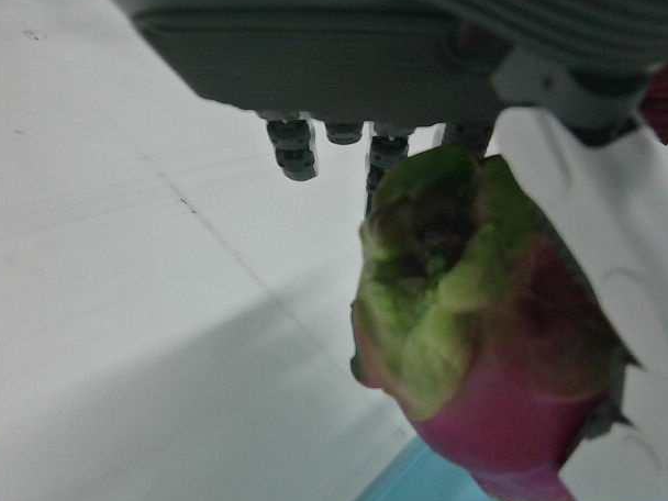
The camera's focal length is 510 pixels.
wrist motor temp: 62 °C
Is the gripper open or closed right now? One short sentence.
The gripper looks open, with its fingers extended rather than curled shut.
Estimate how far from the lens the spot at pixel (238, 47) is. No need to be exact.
83 millimeters
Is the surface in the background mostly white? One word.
Yes
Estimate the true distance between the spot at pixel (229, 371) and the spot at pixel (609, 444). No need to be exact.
264 millimeters
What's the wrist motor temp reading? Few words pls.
62 °C
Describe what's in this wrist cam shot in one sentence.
A pink and green fruit that looks like a dragon fruit is next to a dark grey robotic hand with jointed fingers, above a white surface with a light blue patch at the bottom.
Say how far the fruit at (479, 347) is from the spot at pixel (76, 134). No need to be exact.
433 millimeters
